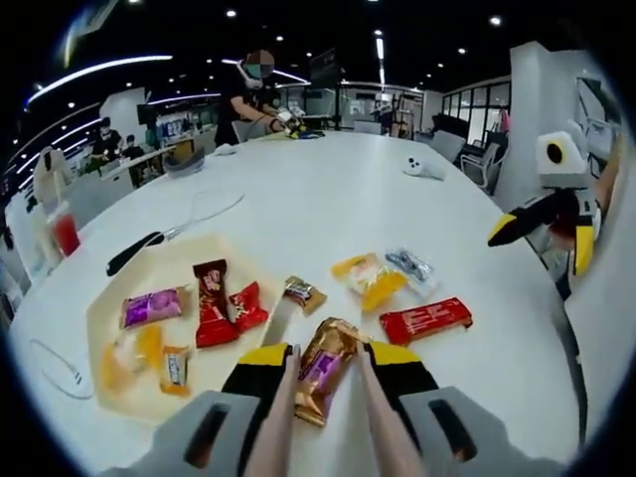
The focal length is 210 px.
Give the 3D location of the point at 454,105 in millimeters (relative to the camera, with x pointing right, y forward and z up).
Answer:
(3652, 4039, 3941)

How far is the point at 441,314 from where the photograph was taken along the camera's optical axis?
6.23 inches

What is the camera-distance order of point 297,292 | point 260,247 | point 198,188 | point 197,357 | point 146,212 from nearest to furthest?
1. point 197,357
2. point 297,292
3. point 260,247
4. point 146,212
5. point 198,188

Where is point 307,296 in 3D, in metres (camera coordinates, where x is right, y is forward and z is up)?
(-0.015, 0.182, -0.045)

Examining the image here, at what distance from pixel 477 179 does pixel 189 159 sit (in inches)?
103.58

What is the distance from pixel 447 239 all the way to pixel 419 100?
630.4 centimetres

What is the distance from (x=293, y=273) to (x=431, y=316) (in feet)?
0.47

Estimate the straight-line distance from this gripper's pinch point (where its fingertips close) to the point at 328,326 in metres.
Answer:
0.03

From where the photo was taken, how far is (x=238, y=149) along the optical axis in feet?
3.00

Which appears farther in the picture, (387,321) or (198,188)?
(198,188)

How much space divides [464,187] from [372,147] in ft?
1.75

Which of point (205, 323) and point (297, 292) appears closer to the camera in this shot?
point (205, 323)

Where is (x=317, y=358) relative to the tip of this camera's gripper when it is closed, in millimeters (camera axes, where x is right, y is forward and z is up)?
(-2, 6, -27)

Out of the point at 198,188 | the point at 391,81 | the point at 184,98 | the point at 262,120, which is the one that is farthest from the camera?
the point at 391,81

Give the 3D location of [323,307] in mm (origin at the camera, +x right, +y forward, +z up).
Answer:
(-1, 184, -55)

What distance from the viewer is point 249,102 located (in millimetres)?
1126

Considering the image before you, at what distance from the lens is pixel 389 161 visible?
26.51 inches

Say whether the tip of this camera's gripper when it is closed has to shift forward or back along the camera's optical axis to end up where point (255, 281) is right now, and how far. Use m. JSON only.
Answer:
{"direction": "forward", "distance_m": 0.058}

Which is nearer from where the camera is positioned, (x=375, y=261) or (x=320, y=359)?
(x=320, y=359)

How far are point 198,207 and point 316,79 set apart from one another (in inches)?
76.52

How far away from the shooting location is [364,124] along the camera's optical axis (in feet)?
14.69

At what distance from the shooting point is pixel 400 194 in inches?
16.32

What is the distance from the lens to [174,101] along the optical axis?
321.8cm

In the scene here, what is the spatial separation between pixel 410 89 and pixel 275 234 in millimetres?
6546

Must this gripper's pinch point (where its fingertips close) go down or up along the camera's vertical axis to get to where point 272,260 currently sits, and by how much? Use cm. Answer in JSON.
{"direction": "up", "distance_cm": 3.4}

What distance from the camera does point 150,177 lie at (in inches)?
102.65

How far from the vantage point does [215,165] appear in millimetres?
655
